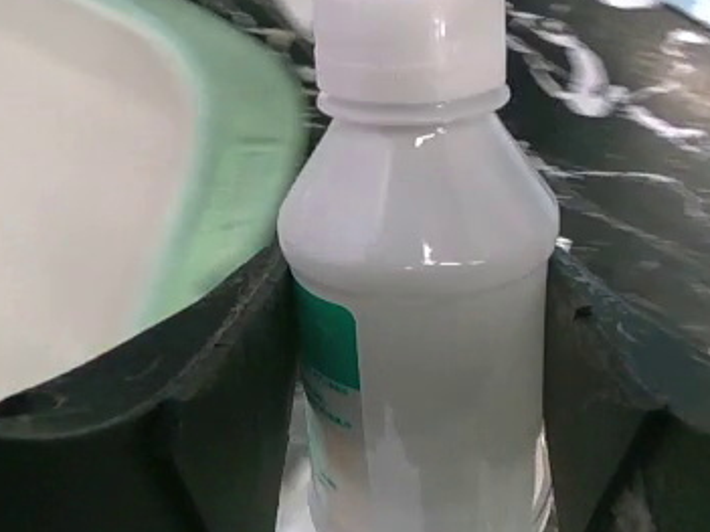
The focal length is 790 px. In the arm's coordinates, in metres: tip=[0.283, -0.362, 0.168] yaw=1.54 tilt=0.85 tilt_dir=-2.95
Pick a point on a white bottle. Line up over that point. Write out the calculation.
White bottle: pixel (417, 215)
Where the gripper would land: (417, 259)
Offset right in the picture ≈ 0.009 m
Offset up in the picture ≈ 0.012 m
Picture right, in the arm's axes = (cos(yaw), sin(yaw)) = (cos(1.54), sin(1.54)) = (0.031, 1.000)
Picture up, in the arm's axes = (-sin(yaw), cos(yaw)) = (-1.000, 0.031)
Move = offset right × picture right + offset up × picture up = 0.009 × (0.031, 1.000) + 0.012 × (-1.000, 0.031) = (-0.012, 0.009) m
Goal = tip + move = (0.283, -0.362) + (-0.012, 0.009) = (0.271, -0.353) m
Distance to move = √((-0.012)² + 0.009²) = 0.015 m
Lined up to begin with (within 0.02 m)? 0.015 < 0.02, so yes
